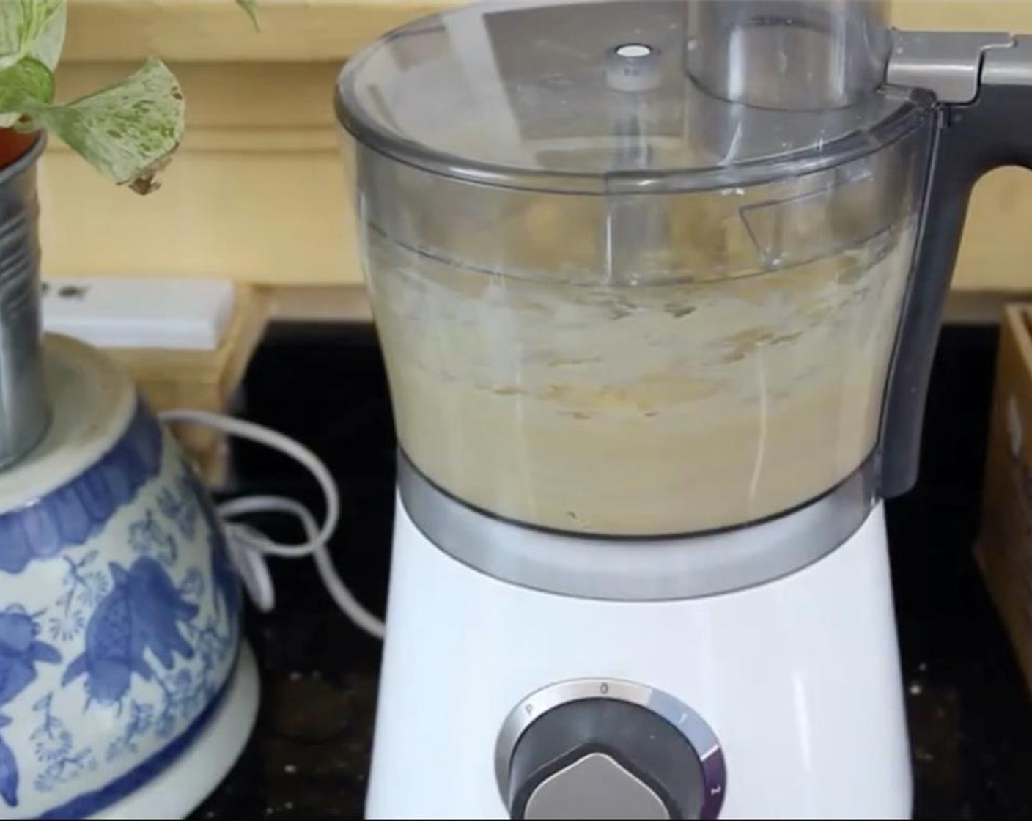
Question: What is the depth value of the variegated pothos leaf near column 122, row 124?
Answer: ~0.943m

